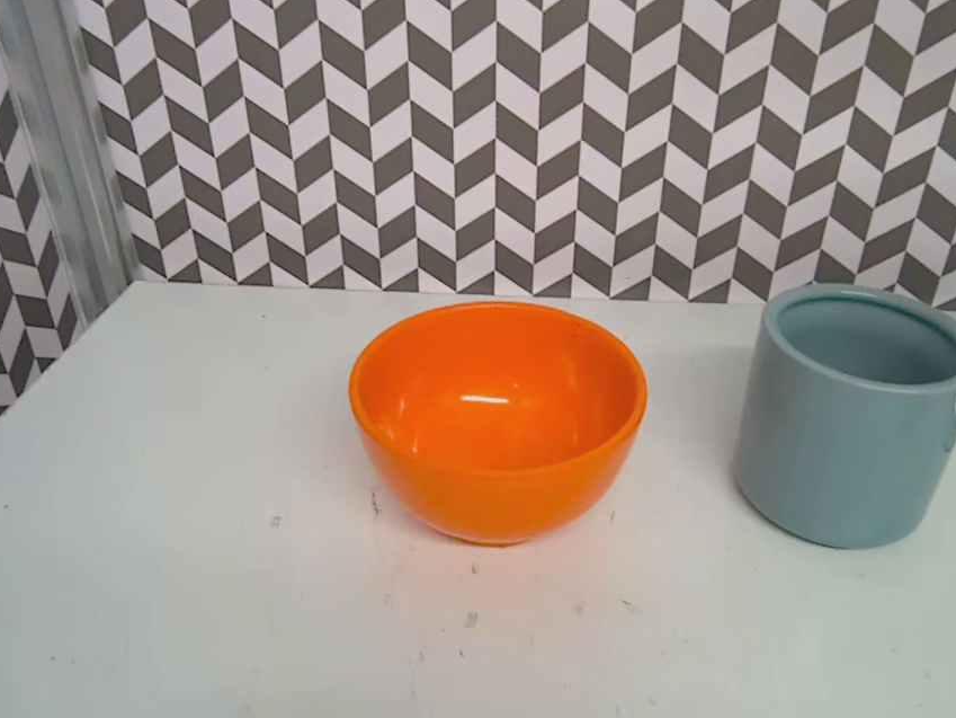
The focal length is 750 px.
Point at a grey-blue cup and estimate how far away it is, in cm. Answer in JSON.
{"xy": [866, 409], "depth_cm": 27.5}
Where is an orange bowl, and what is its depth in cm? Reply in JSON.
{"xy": [498, 395], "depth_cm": 38.2}
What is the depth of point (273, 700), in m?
0.253
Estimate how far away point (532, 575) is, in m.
0.293
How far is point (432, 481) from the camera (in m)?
0.286
